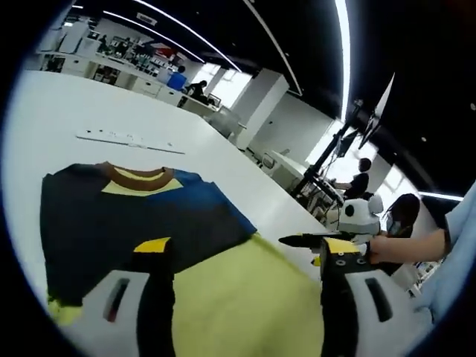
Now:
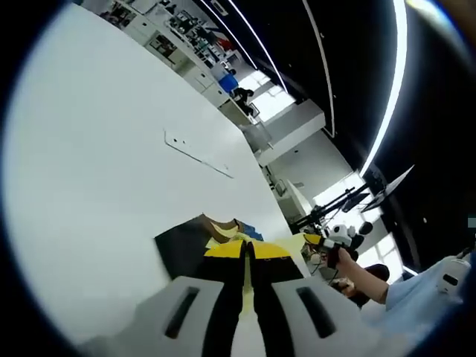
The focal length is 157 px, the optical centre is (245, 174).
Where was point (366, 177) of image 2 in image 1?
[348, 119]
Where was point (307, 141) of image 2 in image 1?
[277, 109]
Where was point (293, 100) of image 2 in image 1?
[250, 76]
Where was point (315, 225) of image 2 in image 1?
[316, 179]
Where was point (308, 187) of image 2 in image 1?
[295, 150]
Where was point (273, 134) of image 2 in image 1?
[241, 114]
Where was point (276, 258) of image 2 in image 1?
on the gripper
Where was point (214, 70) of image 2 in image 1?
[159, 76]
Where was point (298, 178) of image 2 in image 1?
[282, 146]
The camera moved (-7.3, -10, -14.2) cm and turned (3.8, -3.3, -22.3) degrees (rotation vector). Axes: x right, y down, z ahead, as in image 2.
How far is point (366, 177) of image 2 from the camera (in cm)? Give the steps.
Match in image 1: (348, 119)
Lens distortion: too large to triangulate
Depth ~ 368.5 cm
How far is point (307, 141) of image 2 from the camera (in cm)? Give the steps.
Match in image 1: (277, 109)
Lens distortion: too large to triangulate
Depth ~ 491.8 cm
